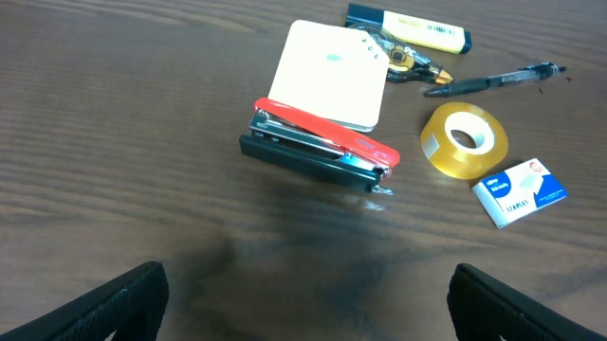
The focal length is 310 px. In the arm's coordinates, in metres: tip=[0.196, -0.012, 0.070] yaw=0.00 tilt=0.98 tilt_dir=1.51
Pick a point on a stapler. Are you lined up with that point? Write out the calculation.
Stapler: pixel (294, 138)
Where the gripper would land, going straight down: (290, 308)
Offset right in the picture ≈ -0.001 m
Offset up in the picture ≈ 0.099 m
Picture right, in the arm's axes = (cos(yaw), sin(yaw)) = (cos(0.00), sin(0.00)) = (1.000, 0.000)
Picture up, in the arm's axes = (-sin(yaw), cos(yaw)) = (0.000, 1.000)
Move = offset right × picture right + offset up × picture up = -0.001 × (1.000, 0.000) + 0.099 × (0.000, 1.000) = (-0.001, 0.099) m
New position = tip + move = (0.196, -0.012) + (-0.001, 0.099) = (0.195, 0.087) m
Distance to move = √((-0.001)² + 0.099²) = 0.099 m
Lined up (within 0.02 m)? 0.099 ≥ 0.02, so no
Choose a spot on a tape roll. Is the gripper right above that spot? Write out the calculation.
Tape roll: pixel (465, 162)
Where the gripper would land, going straight down: (290, 308)
Offset right in the picture ≈ 0.113 m
Offset up in the picture ≈ 0.090 m
Picture right, in the arm's axes = (cos(yaw), sin(yaw)) = (cos(0.00), sin(0.00)) = (1.000, 0.000)
Picture up, in the arm's axes = (-sin(yaw), cos(yaw)) = (0.000, 1.000)
Move = offset right × picture right + offset up × picture up = 0.113 × (1.000, 0.000) + 0.090 × (0.000, 1.000) = (0.113, 0.090) m
New position = tip + move = (0.196, -0.012) + (0.113, 0.090) = (0.309, 0.078) m
Distance to move = √(0.113² + 0.090²) = 0.144 m
Lined up (within 0.02 m)? 0.144 ≥ 0.02, so no
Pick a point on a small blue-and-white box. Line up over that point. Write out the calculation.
Small blue-and-white box: pixel (515, 192)
Where the gripper would land, going straight down: (290, 308)
Offset right in the picture ≈ 0.143 m
Offset up in the picture ≈ 0.070 m
Picture right, in the arm's axes = (cos(yaw), sin(yaw)) = (cos(0.00), sin(0.00)) = (1.000, 0.000)
Picture up, in the arm's axes = (-sin(yaw), cos(yaw)) = (0.000, 1.000)
Move = offset right × picture right + offset up × picture up = 0.143 × (1.000, 0.000) + 0.070 × (0.000, 1.000) = (0.143, 0.070) m
New position = tip + move = (0.196, -0.012) + (0.143, 0.070) = (0.339, 0.058) m
Distance to move = √(0.143² + 0.070²) = 0.159 m
Lined up before the move (within 0.02 m)? 0.159 ≥ 0.02, so no
